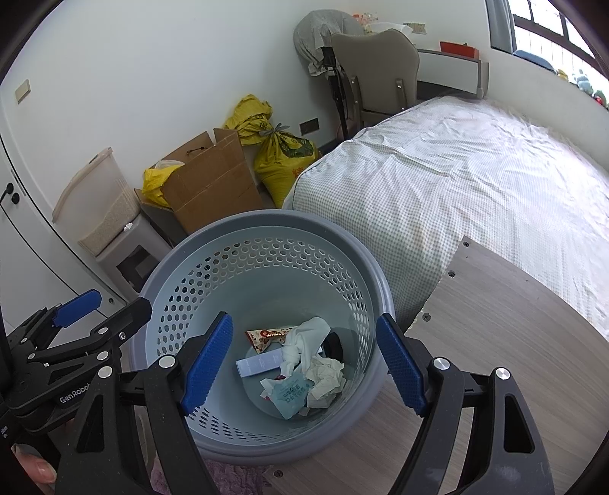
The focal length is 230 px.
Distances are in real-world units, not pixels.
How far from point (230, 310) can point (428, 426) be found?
0.348m

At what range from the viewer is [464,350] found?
0.506 feet

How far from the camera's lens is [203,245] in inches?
10.84

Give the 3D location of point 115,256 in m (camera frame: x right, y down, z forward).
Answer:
(-0.729, 0.006, 0.685)

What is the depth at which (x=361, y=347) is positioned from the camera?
231mm

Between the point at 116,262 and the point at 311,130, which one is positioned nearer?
the point at 116,262

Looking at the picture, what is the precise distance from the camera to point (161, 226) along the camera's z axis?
1.084 m

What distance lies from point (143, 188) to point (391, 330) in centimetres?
93.0

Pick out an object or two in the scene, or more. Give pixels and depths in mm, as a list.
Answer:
- teal packet (290, 394): 313 mm
- wooden tabletop (495, 343): 147 mm
- crumpled white tissue (304, 343): 347 mm
- grey-blue perforated basket (266, 221): 277 mm
- pale blue box (258, 364): 363 mm
- red snack wrapper (268, 337): 399 mm

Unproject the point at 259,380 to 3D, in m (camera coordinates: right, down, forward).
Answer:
(-0.083, 0.226, 0.374)

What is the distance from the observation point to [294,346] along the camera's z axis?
1.167ft

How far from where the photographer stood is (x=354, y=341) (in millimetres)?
270

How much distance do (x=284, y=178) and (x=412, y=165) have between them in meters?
0.837

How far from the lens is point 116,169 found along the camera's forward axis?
1.970ft

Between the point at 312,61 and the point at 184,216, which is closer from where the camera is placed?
the point at 184,216

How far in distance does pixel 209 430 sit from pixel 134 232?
0.819 meters

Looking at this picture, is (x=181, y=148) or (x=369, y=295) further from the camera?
(x=181, y=148)

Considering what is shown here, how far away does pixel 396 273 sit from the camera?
1.270 ft
